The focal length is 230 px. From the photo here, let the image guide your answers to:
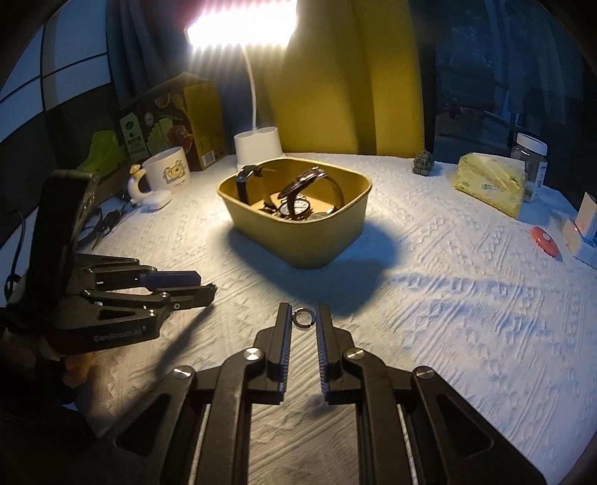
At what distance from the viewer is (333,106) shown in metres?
0.397

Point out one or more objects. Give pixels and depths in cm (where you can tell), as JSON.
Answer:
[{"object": "silver ring", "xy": [304, 317]}, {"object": "snack box", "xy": [179, 119], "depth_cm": 40.5}]

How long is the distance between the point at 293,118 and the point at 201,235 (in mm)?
332

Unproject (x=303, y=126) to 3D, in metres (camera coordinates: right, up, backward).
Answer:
(0.002, 0.268, -0.448)

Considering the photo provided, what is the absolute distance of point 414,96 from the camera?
0.309m

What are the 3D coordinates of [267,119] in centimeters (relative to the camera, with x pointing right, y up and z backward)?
(-8.0, 29.8, -46.1)

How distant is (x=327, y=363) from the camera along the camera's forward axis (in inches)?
2.77

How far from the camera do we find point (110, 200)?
0.397m

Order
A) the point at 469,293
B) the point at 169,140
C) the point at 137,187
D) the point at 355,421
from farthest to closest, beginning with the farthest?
the point at 169,140
the point at 137,187
the point at 469,293
the point at 355,421

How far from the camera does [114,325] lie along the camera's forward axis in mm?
90

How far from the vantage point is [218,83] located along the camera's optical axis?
44.3 centimetres

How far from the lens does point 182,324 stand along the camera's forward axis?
0.175 metres

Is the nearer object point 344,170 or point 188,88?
point 344,170

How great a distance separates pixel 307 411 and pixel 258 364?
0.254 ft

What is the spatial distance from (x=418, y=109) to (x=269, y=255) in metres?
0.378

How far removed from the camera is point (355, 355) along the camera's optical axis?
0.072 m

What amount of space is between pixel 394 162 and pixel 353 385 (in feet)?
1.409

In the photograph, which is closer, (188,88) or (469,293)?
(469,293)
